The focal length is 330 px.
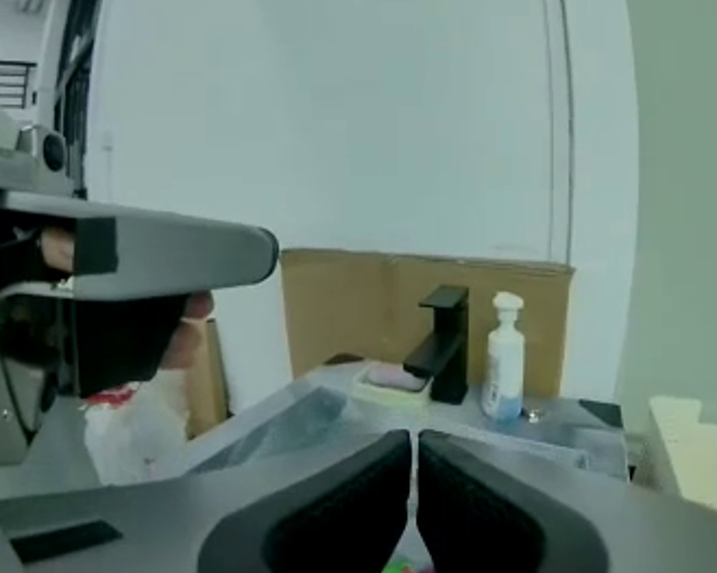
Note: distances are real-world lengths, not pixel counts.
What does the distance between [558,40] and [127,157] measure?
1579 mm

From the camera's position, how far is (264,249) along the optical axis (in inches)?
5.65

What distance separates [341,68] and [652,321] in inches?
32.17

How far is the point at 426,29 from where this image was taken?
1.582ft

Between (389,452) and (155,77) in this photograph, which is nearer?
(389,452)

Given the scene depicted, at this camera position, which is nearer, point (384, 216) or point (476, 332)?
point (476, 332)

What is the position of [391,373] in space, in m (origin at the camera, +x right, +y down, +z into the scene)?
(0.049, 0.138, 0.508)

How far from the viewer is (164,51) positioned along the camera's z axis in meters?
0.982

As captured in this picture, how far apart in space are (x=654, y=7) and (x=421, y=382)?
847 mm

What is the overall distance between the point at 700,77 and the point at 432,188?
22.89 inches

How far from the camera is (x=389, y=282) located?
595 millimetres

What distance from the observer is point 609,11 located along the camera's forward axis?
0.292 m

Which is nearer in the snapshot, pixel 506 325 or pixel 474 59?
pixel 506 325

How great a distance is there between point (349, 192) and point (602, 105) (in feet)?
1.534

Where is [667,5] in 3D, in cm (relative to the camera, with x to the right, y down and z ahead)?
(57.8, -55.4, 33.2)

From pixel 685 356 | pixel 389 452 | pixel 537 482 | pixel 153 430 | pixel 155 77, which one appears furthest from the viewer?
pixel 155 77

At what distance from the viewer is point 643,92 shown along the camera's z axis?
0.412m

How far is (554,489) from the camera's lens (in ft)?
0.215

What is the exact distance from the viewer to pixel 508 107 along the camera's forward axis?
0.438 meters

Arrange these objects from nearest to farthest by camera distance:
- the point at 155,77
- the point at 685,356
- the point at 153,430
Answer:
the point at 685,356
the point at 153,430
the point at 155,77

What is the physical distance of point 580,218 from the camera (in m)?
0.390

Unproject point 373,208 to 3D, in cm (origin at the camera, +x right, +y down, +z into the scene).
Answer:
(2.7, -14.9, 61.5)

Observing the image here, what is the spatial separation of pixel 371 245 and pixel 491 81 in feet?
1.199
